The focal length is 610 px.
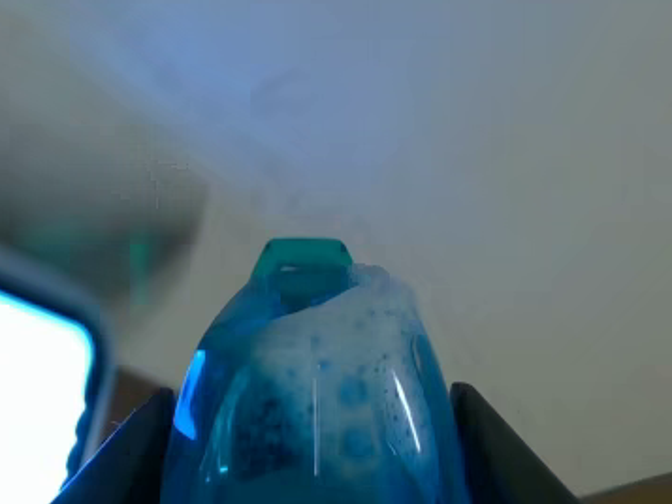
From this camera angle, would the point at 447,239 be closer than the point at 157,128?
No

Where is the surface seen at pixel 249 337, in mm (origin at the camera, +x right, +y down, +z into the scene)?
(-12, 11, 82)

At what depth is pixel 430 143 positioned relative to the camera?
214mm

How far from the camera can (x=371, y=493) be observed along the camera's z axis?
69mm

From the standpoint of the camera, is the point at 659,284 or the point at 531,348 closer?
the point at 659,284

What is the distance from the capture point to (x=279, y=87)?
18.0 centimetres

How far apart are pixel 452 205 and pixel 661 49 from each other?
0.089 metres

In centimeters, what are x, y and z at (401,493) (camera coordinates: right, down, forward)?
(0.7, 2.7, 7.1)

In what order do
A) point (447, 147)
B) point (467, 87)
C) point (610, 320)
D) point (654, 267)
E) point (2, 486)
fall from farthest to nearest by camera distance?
point (610, 320)
point (654, 267)
point (447, 147)
point (467, 87)
point (2, 486)

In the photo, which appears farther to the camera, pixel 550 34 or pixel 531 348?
pixel 531 348

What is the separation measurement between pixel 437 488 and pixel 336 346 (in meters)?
0.021

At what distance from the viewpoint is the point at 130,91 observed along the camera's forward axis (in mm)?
170

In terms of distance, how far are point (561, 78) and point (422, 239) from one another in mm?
87

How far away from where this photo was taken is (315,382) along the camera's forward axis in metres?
0.076

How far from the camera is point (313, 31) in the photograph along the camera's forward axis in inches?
6.59

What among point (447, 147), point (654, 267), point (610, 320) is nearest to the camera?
point (447, 147)

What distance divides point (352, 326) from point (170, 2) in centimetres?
11.0

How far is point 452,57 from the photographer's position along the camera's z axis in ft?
0.608

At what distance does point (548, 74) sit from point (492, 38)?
1.12 inches

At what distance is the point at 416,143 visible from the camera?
213 mm

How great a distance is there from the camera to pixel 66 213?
0.202m

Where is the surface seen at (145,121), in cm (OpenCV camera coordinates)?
(-5.7, -3.9, 17.9)

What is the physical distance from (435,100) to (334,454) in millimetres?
150
